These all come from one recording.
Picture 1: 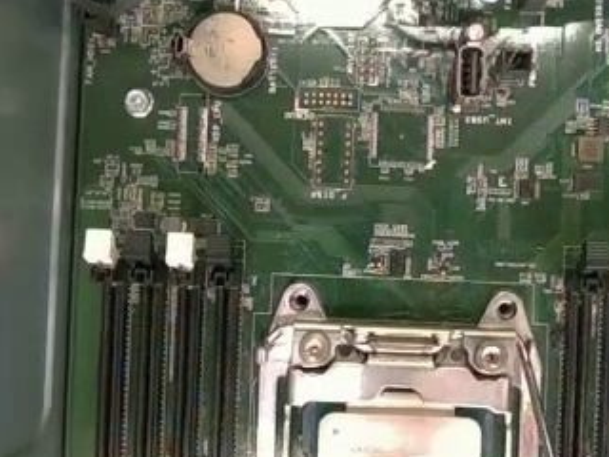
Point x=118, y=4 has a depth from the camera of 193 mm.
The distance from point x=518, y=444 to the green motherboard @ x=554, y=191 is 69 mm.
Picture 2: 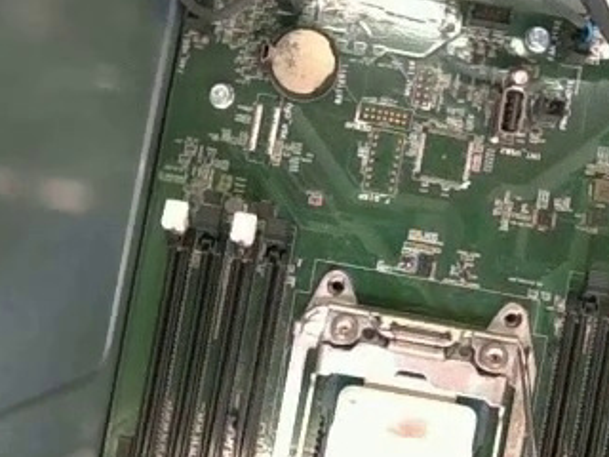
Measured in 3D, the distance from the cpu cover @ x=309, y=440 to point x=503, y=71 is 130 mm.
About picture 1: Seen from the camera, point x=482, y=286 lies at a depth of 202 mm.
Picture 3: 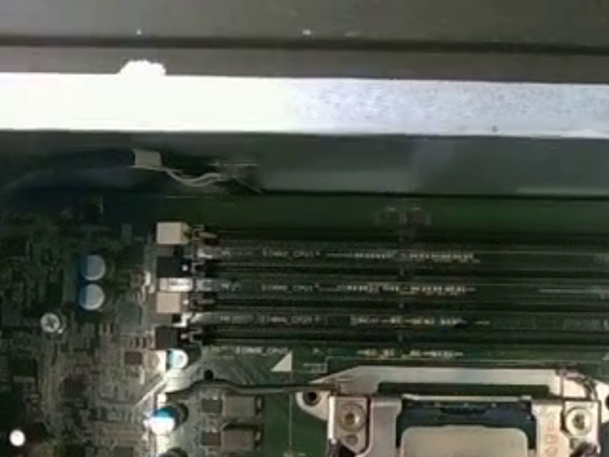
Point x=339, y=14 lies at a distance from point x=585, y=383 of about 174 mm.
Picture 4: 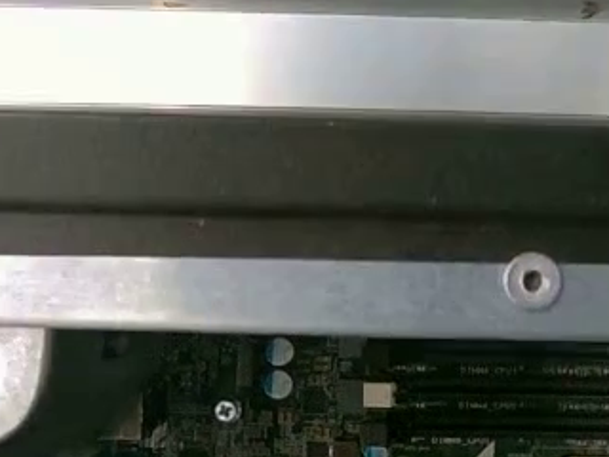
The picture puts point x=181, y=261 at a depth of 66 mm.
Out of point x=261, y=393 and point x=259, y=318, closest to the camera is point x=259, y=318.
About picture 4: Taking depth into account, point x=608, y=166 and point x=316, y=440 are 163 mm apart.
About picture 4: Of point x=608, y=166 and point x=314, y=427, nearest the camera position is point x=608, y=166.
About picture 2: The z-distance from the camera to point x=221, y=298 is 237 mm.
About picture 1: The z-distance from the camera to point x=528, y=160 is 203 mm.
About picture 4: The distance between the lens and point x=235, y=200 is 65 mm.
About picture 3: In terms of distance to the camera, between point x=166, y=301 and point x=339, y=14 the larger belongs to point x=166, y=301.
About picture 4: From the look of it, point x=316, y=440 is 211 mm from the camera.
